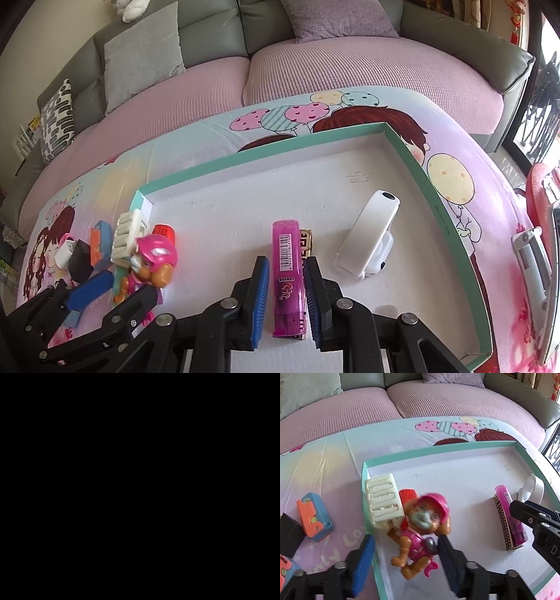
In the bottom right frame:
[request] From where the camera sits, does the tray seen at (523, 456) lie nearer than the pink toy pup seen at (420, 534)? Return a boolean.
[reply] false
[request] Does the spot at pixel (367, 473) fall at a range of less than 0.12m from the camera? Return a boolean.
[reply] false
[request] does the spot at pixel (446, 565) exceed 0.05m in distance from the camera
Return a boolean.
[reply] true
[request] depth from camera for the spot at pixel (343, 476)
[reply] Maybe 0.204m.
[request] Can you tell how far the spot at pixel (377, 595) is from the camera?
[reply] Approximately 0.114m.
[request] Is the spot at pixel (333, 535) in excess of 0.4m from the lens? Return a boolean.
[reply] false
